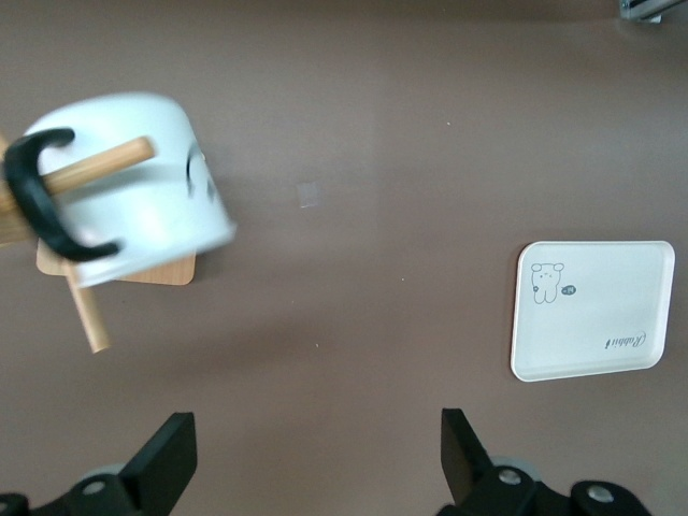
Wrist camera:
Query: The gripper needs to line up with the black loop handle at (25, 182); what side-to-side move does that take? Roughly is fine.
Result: left: 13 cm
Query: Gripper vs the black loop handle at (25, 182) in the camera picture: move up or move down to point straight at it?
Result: up
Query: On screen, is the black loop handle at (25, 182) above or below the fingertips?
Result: above
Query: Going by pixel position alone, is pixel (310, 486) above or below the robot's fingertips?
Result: below
